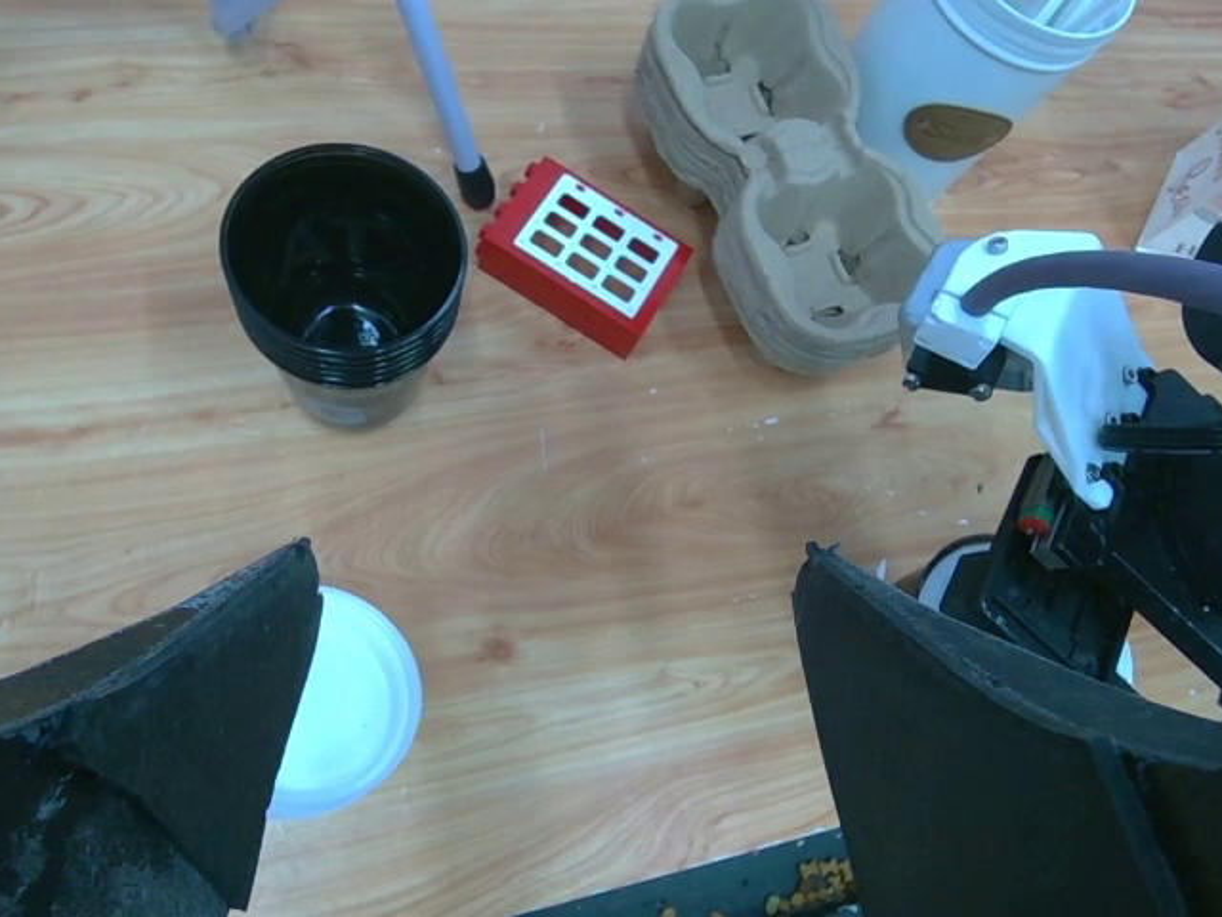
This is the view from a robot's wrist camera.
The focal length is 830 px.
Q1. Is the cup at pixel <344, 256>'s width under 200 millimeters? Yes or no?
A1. Yes.

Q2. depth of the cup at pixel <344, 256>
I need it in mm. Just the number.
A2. 362

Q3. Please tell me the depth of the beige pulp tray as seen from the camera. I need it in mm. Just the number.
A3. 456

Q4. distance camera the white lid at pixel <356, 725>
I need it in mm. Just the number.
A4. 333

